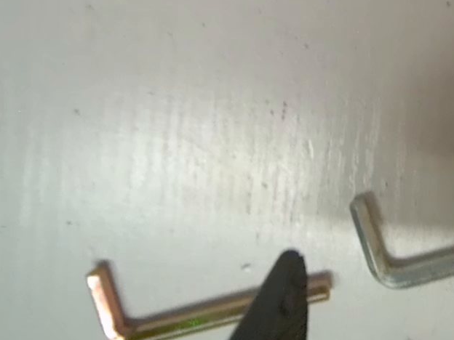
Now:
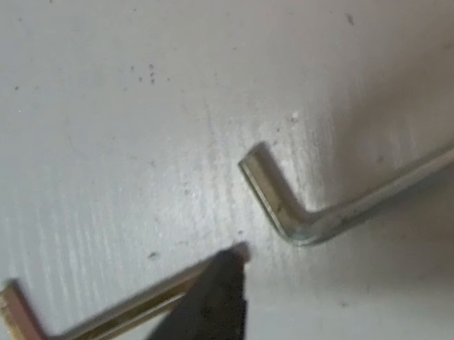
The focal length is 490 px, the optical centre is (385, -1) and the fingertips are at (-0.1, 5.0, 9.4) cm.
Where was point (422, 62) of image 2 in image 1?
out of view
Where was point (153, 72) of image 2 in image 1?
[286, 109]
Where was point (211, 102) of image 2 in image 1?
[332, 147]
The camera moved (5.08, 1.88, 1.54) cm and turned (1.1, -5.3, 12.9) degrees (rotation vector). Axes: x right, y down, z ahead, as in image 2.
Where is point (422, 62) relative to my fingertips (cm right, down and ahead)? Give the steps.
In image 1: out of view, so can't triangulate
Depth: about 11.6 cm
Right of the camera = (x - centre x) * depth / focal length = (422 - 385) * 11.6 / 490 = 0.9 cm
Down from the camera = (y - centre y) * depth / focal length = (62 - (-1)) * 11.6 / 490 = 1.5 cm
From the fingertips = (right, down, depth) - fingertips = (0.9, 1.5, 11.6) - (-0.1, 5.0, 9.4) = (1.0, -3.5, 2.2) cm
Between the fingers? no
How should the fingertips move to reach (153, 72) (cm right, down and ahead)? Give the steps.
In image 1: (286, 109)
Lens distortion: small
Corrected for the turn = (286, 109) rotated by (-1.1, 5.3, -12.9) degrees = (359, 132)
Disparity in x = 359 - 153 = 206 px
Pixels from centre = 359 - 385 = -26 px
Depth = (focal length * move right - pixels from centre * move ahead) / disparity = (490 * 5.08 - (-26) * 1.54) / 206 = (2489.2 - (-40.04)) / 206 = 2529.24 / 206 = 12.3 cm
Right of the camera = (x - centre x) * depth / focal length = (153 - 385) * 12.3 / 490 = -5.8 cm
Down from the camera = (y - centre y) * depth / focal length = (72 - (-1)) * 12.3 / 490 = 1.8 cm
From the fingertips = (right, down, depth) - fingertips = (-5.8, 1.8, 12.3) - (-0.1, 5.0, 9.4) = (-5.7, -3.2, 2.9) cm
Between the fingers? no
